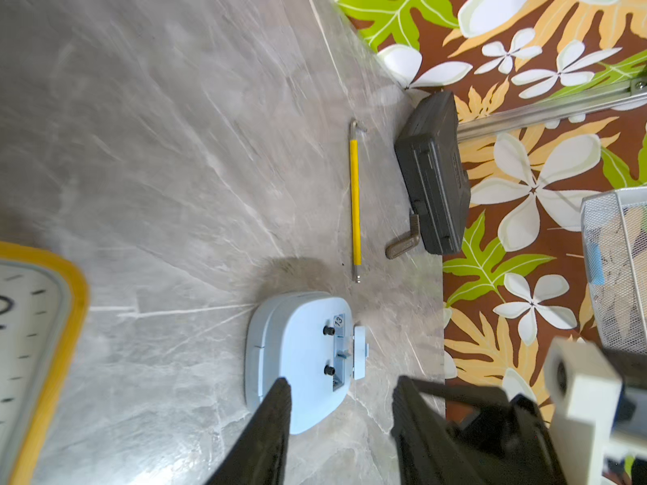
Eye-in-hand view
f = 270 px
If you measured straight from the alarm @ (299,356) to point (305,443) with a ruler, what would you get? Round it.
Roughly 4 in in a straight line.
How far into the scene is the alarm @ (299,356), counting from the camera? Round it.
Its depth is about 8 in.
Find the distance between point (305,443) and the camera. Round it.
I'd say 10 in.
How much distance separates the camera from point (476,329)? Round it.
I'd estimate 25 in.
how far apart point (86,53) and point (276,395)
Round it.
My estimate is 7 in.
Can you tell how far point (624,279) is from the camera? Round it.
Its depth is about 16 in.
